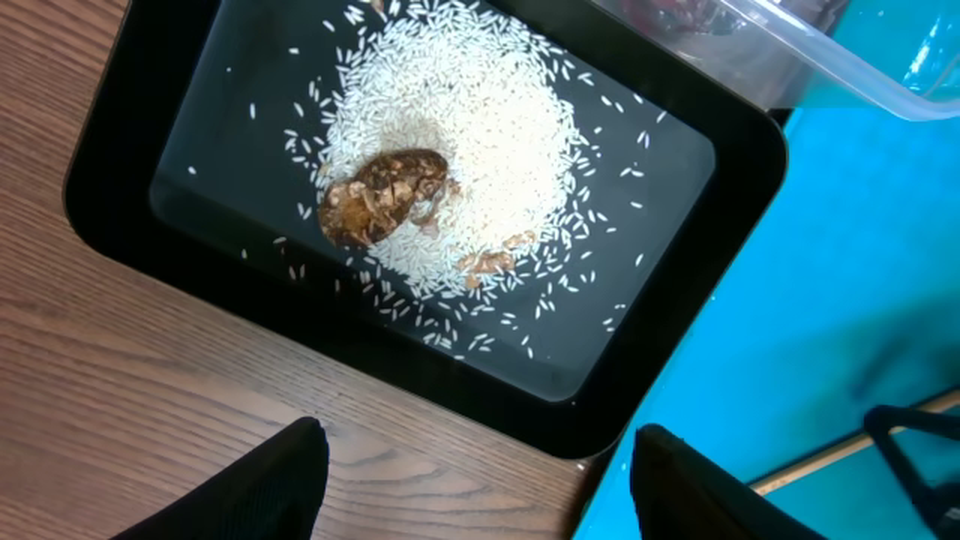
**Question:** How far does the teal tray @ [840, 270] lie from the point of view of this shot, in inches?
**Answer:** 10.6 in

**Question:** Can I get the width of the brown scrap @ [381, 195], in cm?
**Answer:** 3.0 cm

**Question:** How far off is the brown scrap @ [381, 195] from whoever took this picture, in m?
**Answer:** 0.221 m

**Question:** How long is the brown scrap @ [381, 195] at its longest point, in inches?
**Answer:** 2.6 in

